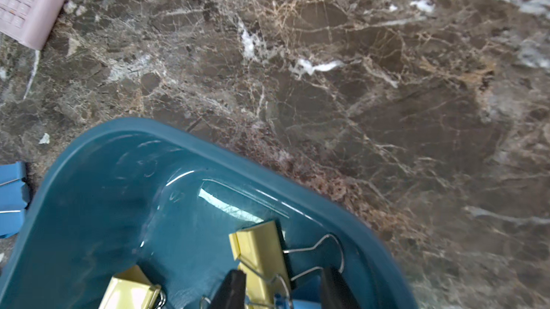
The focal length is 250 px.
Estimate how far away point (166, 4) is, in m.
0.19
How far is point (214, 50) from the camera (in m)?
0.18
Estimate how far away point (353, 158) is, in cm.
14.5
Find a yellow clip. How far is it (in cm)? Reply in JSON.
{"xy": [131, 293], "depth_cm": 14.6}
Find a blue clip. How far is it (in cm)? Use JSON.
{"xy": [8, 198], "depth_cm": 18.7}
